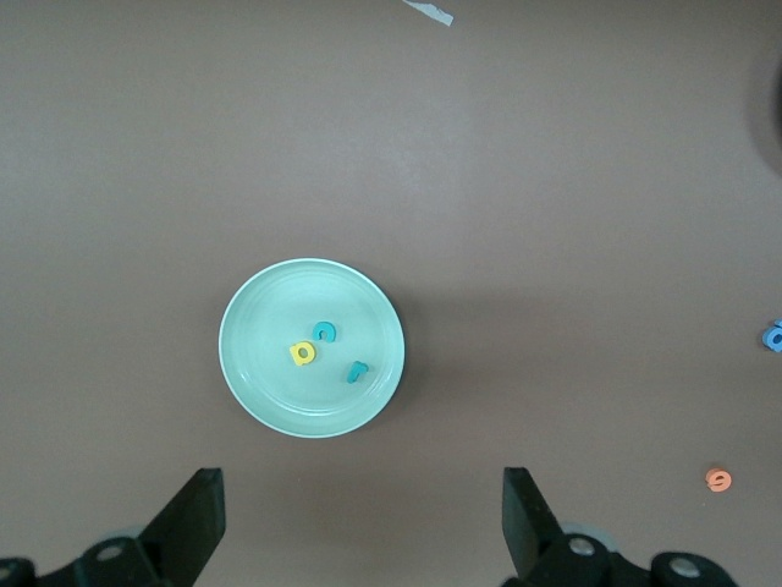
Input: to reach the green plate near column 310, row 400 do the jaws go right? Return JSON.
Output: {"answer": false}
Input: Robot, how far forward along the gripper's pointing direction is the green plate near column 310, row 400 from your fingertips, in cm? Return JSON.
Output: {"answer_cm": 36.1}
